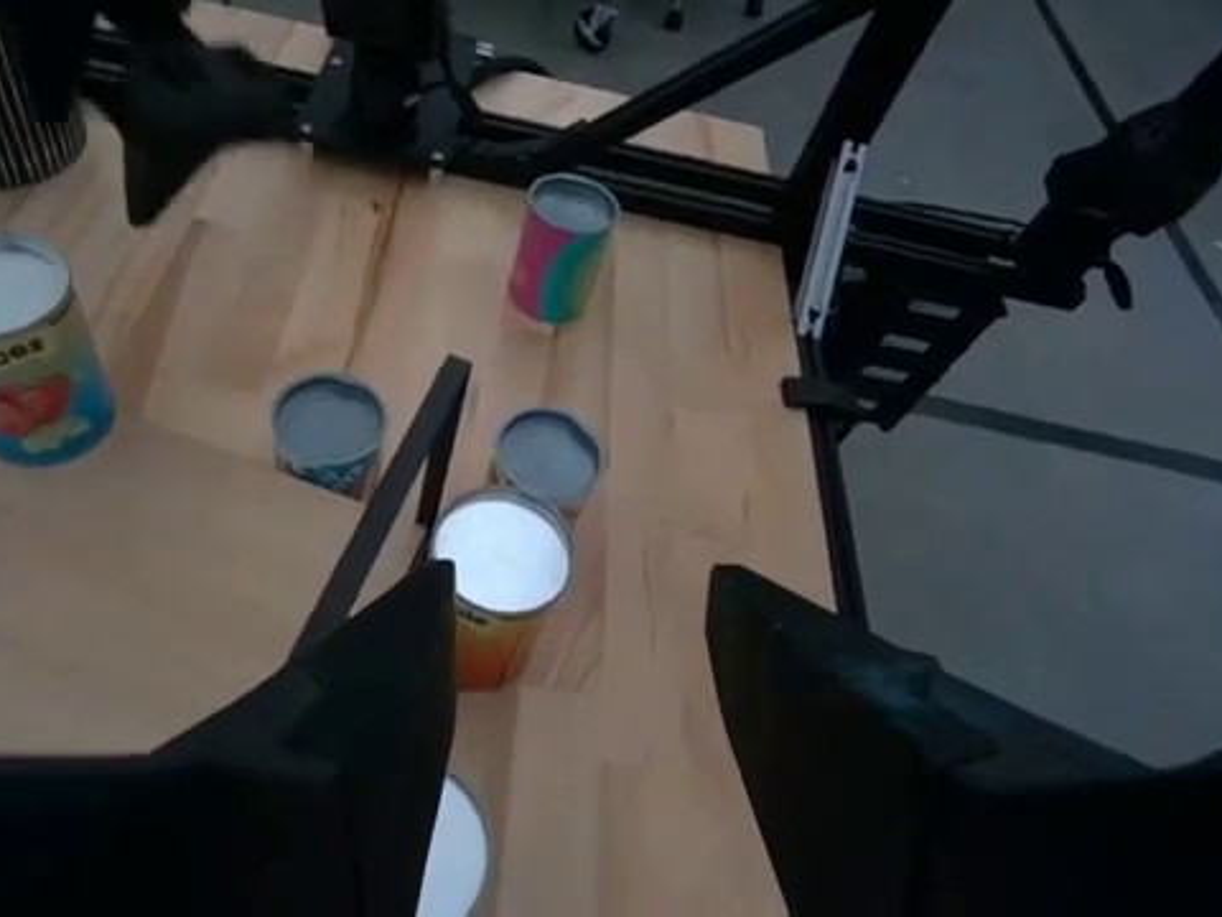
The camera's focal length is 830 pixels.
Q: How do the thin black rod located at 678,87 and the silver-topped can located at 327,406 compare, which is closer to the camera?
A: The silver-topped can is closer to the camera.
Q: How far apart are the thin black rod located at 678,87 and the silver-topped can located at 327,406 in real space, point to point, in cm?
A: I'd say 38.2 centimetres.
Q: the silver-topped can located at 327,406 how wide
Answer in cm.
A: Something like 6.0 centimetres.
